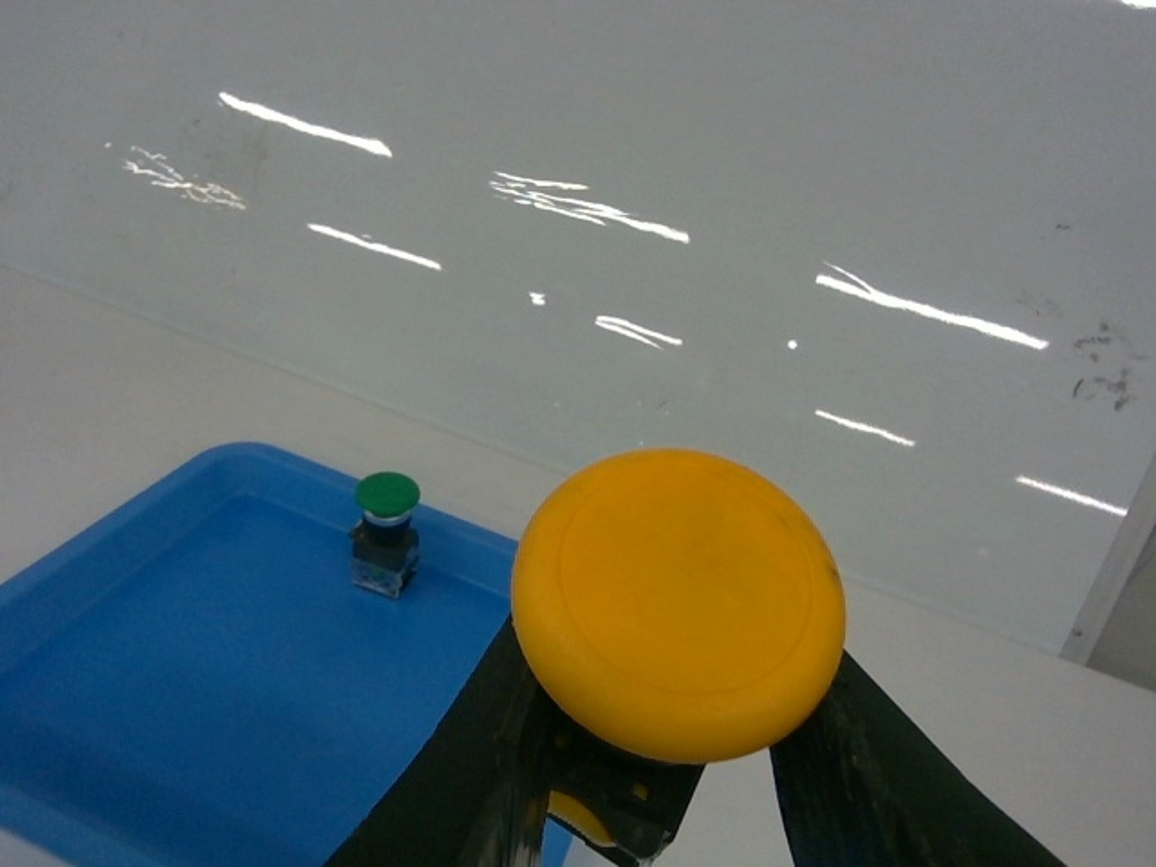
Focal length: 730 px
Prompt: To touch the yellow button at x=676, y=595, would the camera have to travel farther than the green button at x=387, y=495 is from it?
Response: no

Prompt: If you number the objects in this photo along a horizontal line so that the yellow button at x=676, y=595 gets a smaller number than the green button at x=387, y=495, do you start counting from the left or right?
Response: right

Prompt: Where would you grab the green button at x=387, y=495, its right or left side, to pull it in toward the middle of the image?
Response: right

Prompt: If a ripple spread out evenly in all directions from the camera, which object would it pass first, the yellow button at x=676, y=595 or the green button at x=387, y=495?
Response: the yellow button

